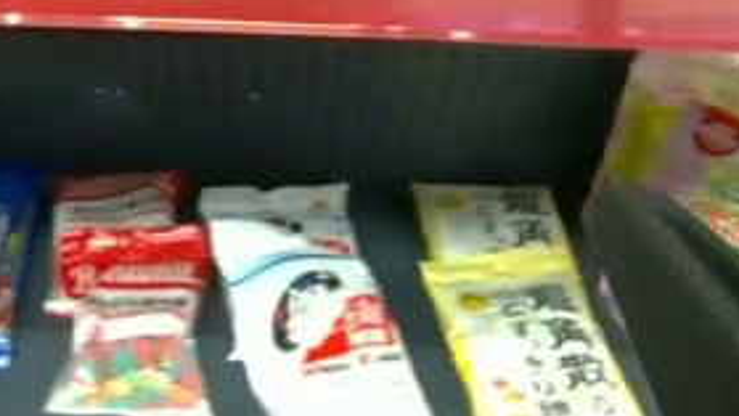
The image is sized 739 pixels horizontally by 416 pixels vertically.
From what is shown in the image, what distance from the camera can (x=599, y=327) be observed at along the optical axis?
0.755 m

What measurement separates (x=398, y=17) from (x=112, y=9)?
0.117 meters

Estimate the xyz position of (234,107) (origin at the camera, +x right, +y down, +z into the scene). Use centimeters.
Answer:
(-11.9, -8.7, 75.5)

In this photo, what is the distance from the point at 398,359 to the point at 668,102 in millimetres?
286

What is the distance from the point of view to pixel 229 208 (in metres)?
0.745

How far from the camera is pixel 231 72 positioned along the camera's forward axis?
2.407 feet

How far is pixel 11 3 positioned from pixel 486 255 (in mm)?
502

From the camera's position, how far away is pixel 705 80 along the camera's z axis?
0.739 metres

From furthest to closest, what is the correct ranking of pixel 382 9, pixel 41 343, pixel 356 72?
pixel 356 72 → pixel 41 343 → pixel 382 9

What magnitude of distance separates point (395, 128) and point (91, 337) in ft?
1.064

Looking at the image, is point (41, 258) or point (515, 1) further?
point (41, 258)

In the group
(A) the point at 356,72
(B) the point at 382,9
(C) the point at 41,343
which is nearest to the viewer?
(B) the point at 382,9

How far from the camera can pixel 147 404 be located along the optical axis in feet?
2.025

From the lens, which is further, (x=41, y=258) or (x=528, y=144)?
(x=528, y=144)

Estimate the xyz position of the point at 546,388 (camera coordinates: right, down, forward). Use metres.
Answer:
(0.125, 0.134, 0.677)

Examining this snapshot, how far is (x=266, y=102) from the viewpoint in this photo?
75.5 centimetres

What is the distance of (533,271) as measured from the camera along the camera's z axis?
0.759 meters

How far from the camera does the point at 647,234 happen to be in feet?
0.410

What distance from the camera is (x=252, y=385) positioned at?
64.5 cm

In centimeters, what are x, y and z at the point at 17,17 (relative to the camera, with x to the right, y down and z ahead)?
(-14.5, -7.9, 34.3)

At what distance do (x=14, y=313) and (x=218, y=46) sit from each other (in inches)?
10.80

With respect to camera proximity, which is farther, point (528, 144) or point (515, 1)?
point (528, 144)

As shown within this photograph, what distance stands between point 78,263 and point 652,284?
2.015 ft
